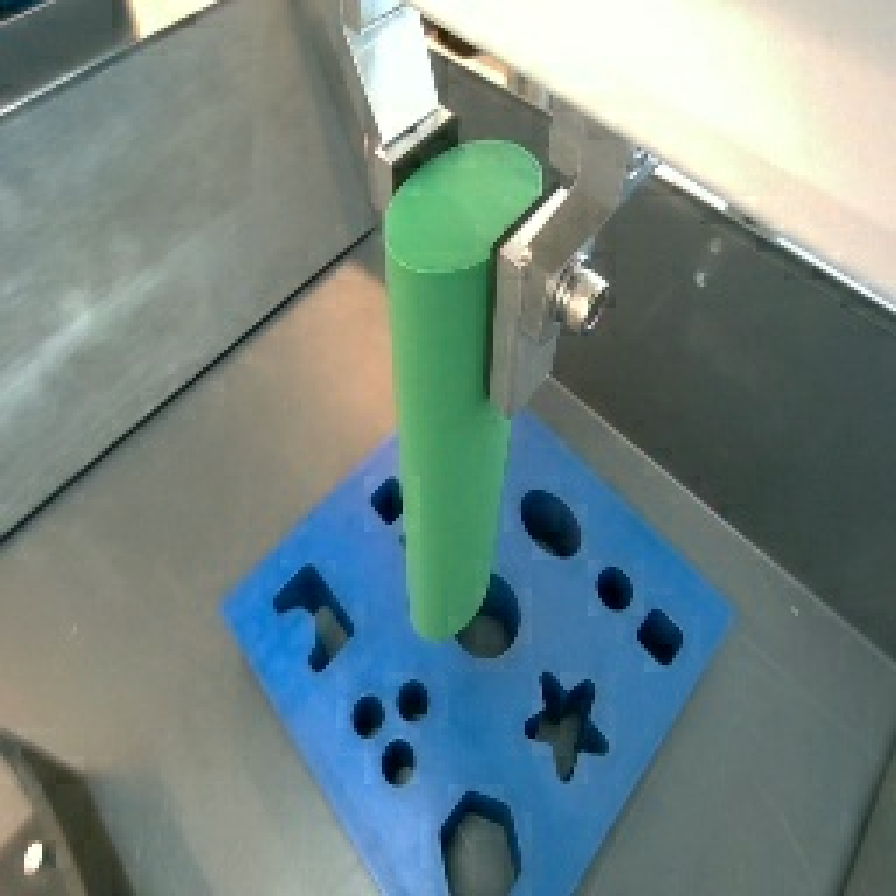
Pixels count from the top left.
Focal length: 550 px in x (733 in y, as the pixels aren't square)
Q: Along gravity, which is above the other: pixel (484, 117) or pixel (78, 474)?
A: Pixel (484, 117).
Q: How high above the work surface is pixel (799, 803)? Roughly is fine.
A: 0 mm.
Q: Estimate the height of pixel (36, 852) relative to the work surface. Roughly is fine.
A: 50 mm.
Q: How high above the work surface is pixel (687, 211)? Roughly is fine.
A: 139 mm.
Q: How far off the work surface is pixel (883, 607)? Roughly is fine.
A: 23 mm.
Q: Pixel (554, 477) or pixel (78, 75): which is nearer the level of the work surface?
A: Pixel (554, 477).
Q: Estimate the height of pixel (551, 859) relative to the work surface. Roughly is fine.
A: 50 mm.
